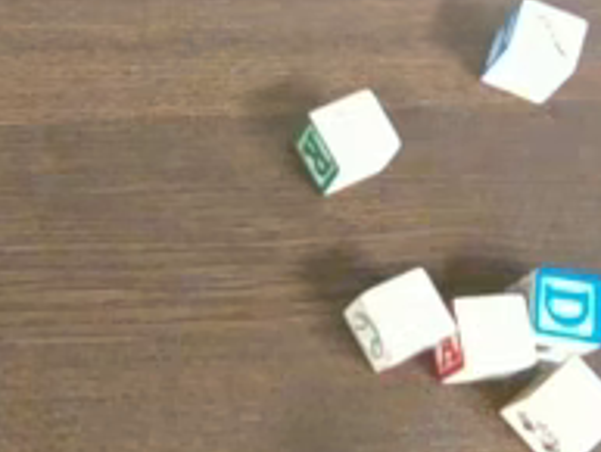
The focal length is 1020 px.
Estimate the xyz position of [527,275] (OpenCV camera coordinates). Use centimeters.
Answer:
(9.4, 2.3, 46.0)

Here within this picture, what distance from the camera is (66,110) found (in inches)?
18.34

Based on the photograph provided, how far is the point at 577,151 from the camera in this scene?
52.2 cm

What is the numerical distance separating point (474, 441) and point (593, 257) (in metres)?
0.107

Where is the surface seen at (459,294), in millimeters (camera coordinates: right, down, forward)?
(69, 32, 478)

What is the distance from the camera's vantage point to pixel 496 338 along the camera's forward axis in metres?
0.440

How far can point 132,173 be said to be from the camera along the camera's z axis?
0.461 metres

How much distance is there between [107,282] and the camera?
1.440 ft

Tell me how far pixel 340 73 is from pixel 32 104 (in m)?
0.148

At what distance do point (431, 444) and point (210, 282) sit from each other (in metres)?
0.118

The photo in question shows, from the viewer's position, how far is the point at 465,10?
53.8cm

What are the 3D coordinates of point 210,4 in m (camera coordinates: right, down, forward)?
(-0.046, -0.106, 0.505)

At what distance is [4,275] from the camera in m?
0.428

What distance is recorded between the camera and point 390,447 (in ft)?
1.453

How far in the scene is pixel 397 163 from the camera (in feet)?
1.626

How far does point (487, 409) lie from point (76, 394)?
0.588 ft

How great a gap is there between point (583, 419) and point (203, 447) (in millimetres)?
154

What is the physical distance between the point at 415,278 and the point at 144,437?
0.131 metres
